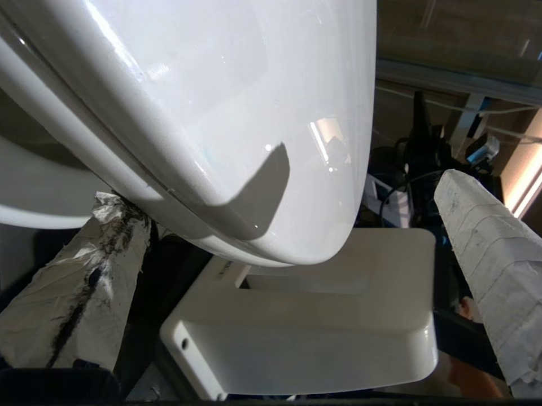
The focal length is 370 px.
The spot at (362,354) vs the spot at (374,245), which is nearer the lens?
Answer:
The spot at (362,354) is nearer the lens.
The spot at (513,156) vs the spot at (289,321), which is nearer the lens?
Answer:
The spot at (289,321) is nearer the lens.
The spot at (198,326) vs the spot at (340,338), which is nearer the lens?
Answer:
The spot at (340,338) is nearer the lens.
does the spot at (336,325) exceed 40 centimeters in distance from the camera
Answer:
nope
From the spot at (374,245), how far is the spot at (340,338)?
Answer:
~11.2 centimeters
